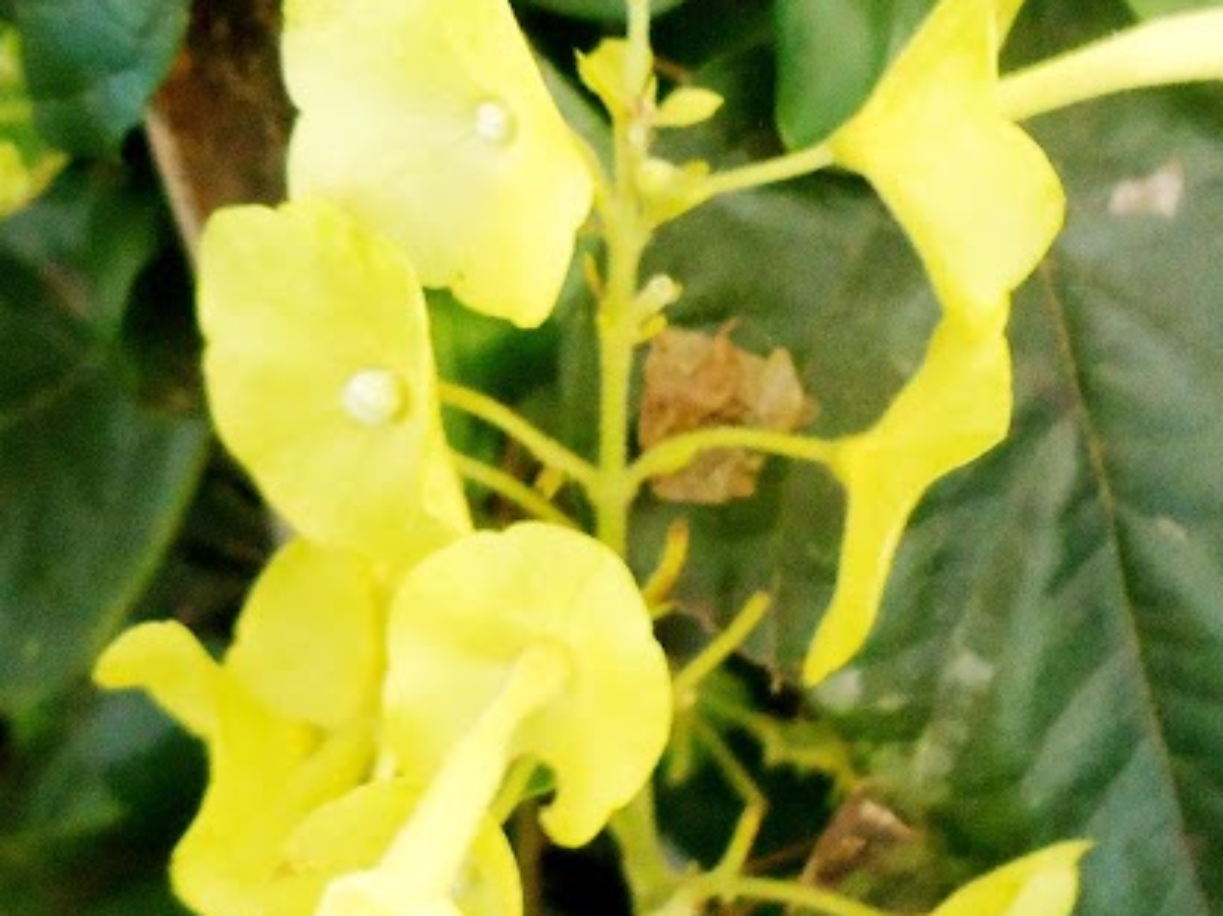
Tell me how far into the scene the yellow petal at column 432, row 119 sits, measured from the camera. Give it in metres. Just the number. 0.118
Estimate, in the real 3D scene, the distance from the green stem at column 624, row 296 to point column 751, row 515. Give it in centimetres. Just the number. 2.0
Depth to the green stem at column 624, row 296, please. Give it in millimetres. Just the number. 124
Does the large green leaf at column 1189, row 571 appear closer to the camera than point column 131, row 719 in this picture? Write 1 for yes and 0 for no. 1
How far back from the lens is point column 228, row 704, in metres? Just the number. 0.134
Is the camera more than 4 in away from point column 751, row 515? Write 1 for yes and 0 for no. 1
